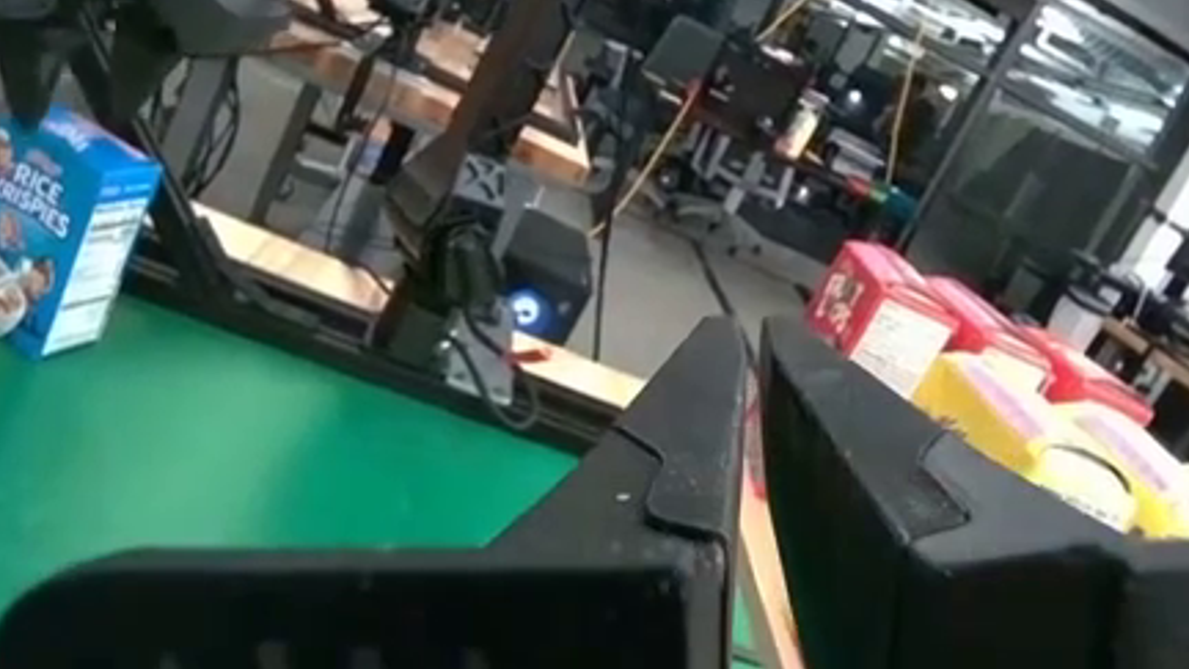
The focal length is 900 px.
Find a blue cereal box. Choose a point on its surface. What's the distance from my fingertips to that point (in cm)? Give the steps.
Where the fingertips would meet: at (772, 366), depth ≈ 10.9 cm
Blue cereal box: at (67, 180), depth ≈ 47.5 cm
Forward = object depth - fingertip depth = 47.5 - 10.9 = 36.6 cm
Right of the fingertips ≈ -34.2 cm
Down from the fingertips ≈ -3.7 cm
Straight-line distance = sqrt(forward^2 + right^2 + down^2) = sqrt(36.6^2 + (-34.2)^2 + (-3.7)^2) = 50.2 cm
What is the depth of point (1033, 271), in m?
4.92
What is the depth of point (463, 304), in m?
0.65
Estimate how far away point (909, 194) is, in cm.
476.6
